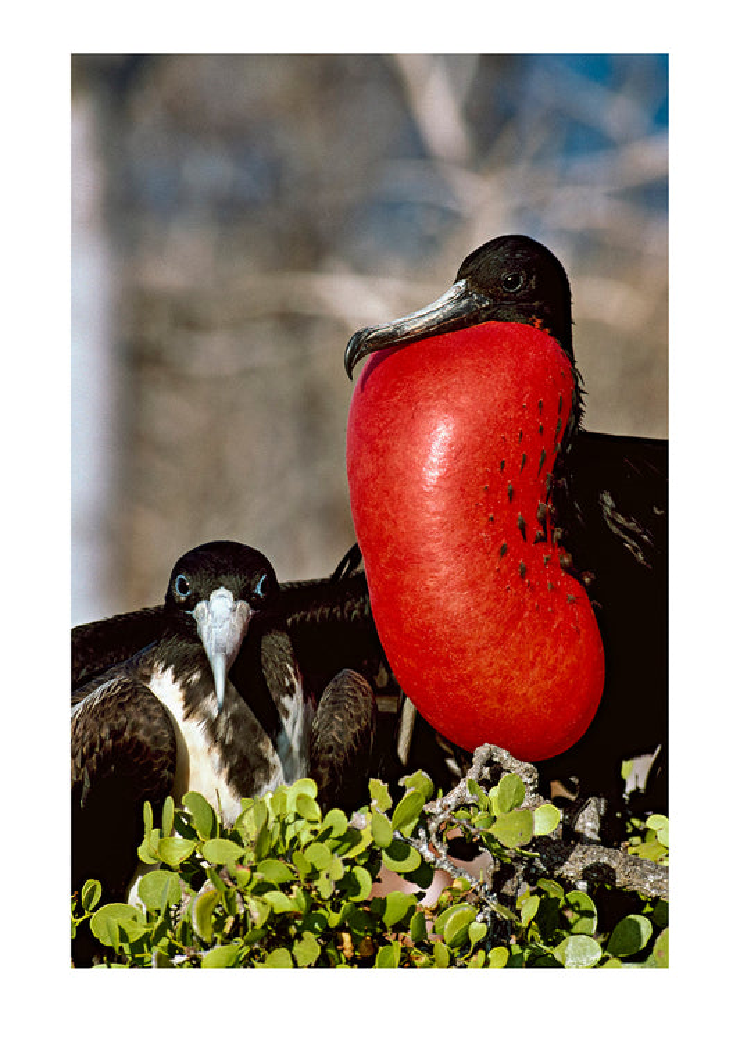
Need depth of the male frigatebird located at column 585, row 520 from the camera.
1. 1.24 meters 2. 2.31 meters
1.
Length of the straight line joining the male frigatebird located at column 585, row 520 and pixel column 454, row 467?
1. 0.12 meters 2. 0.06 meters
1.
i need the depth for pixel column 127, row 771
1. 1.83 meters 2. 1.21 meters
2.
What depth would a depth sensor at the camera report for pixel column 138, row 424?
1. 0.81 meters 2. 0.52 meters 3. 1.27 meters
3.
Does pixel column 226, row 136 sit beyond the 0.76 meters mark from the camera?
1. Yes 2. No
1.
